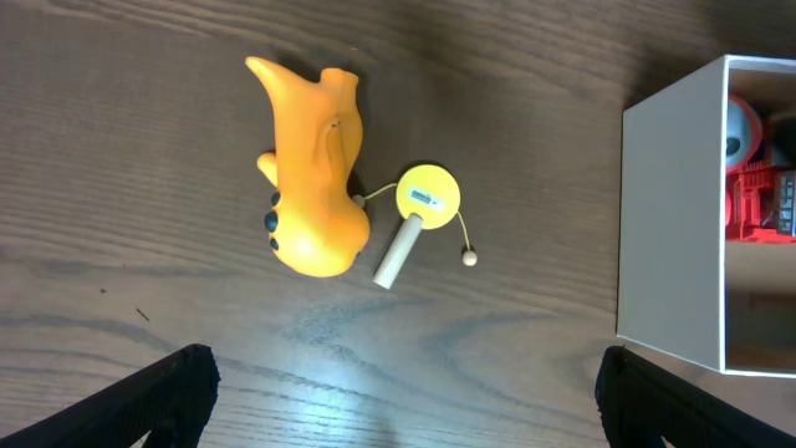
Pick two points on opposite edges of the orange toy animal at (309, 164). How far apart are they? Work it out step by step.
True span ≈ 13.0 cm
Opposite edges: (302, 79), (319, 276)
Span in pixels = √((319 − 302)² + (276 − 79)²) = 198 px
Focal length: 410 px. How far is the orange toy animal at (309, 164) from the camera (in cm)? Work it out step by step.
Depth = focal length × true span / span in pixels = 410 × 13.0 / 198 = 26.9 cm
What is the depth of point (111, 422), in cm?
6.5
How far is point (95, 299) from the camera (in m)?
0.303
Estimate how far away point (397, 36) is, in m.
0.330
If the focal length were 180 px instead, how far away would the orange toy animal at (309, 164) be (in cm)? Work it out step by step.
Depth = focal length × true span / span in pixels = 180 × 13.0 / 198 = 11.8 cm
